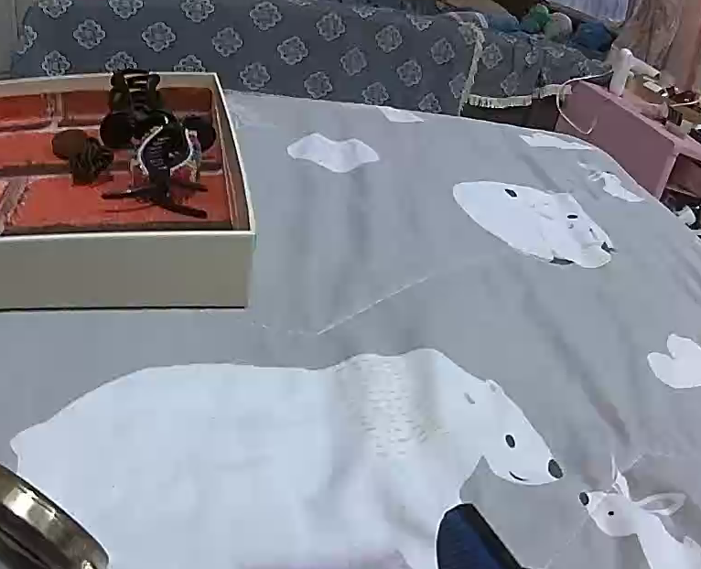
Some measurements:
How much further away from here is the surface at (416, 515) than the surface at (55, 508)?

0.056 metres

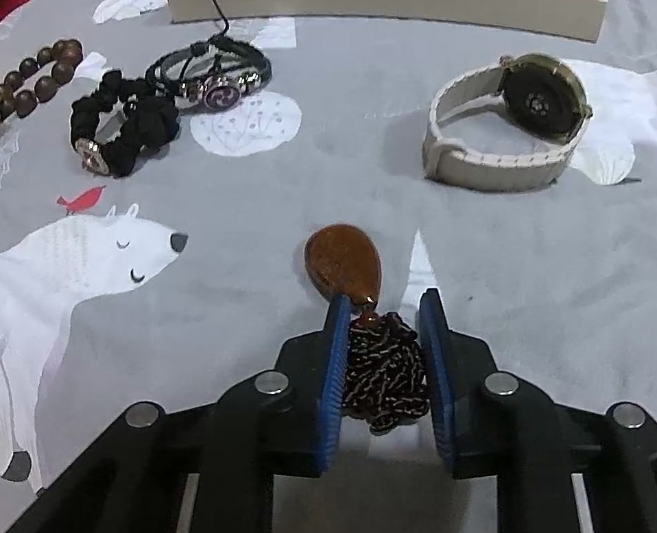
How much further away from here is the surface at (177, 16) than the surface at (523, 244)?

0.136 metres

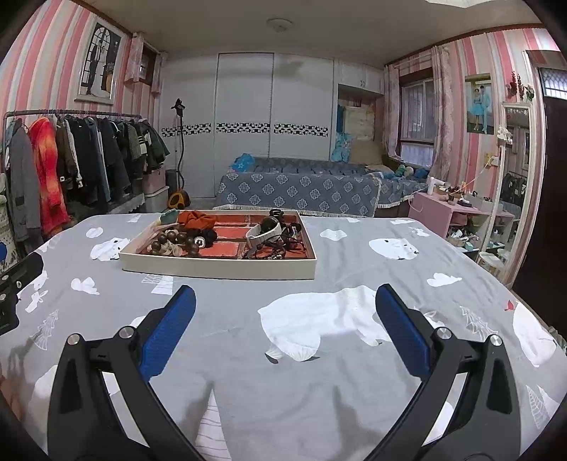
How much further away from here is the surface at (200, 191) than the surface at (315, 251)?

3.142 metres

